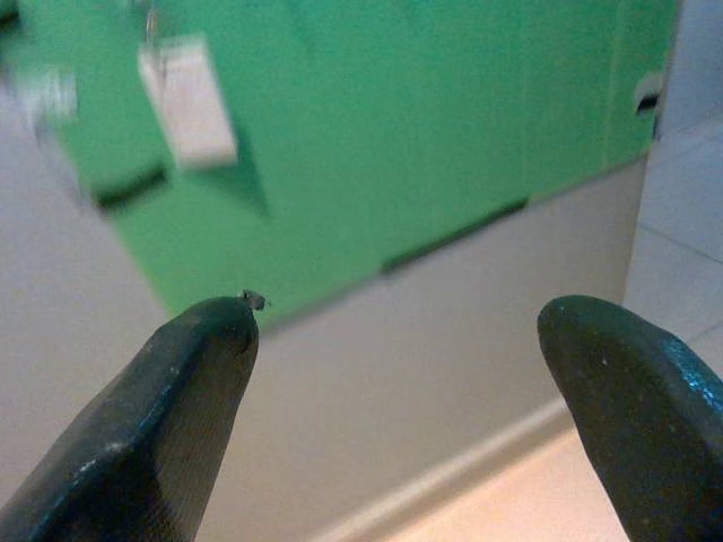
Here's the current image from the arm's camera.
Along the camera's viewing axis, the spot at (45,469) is 5.8 cm out.
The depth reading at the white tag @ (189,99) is 31.8 cm.
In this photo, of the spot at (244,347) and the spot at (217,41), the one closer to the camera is the spot at (244,347).
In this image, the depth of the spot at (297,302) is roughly 46.0 cm.
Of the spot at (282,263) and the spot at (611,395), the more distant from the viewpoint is the spot at (282,263).
